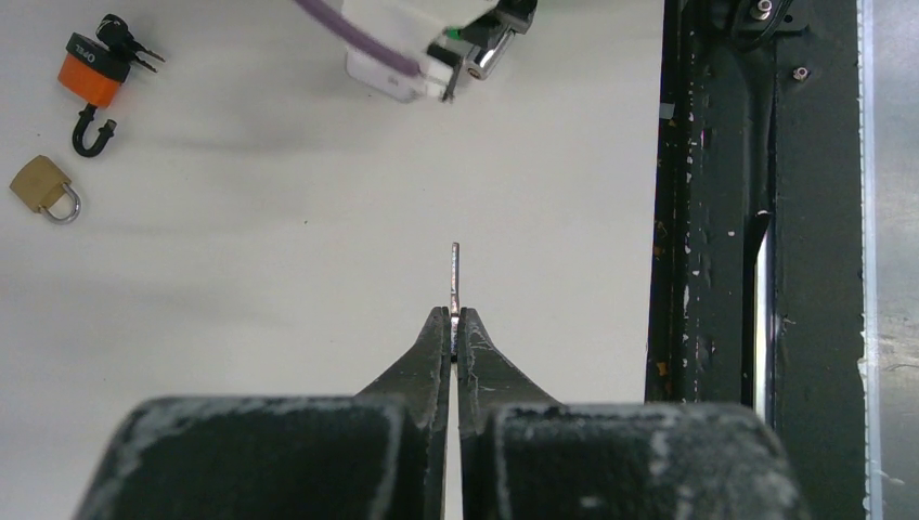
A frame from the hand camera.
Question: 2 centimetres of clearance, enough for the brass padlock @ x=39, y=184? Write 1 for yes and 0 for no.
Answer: 0

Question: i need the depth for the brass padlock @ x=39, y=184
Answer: About 37.2 centimetres.

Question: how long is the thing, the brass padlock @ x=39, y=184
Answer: I make the brass padlock @ x=39, y=184 about 5.8 centimetres.

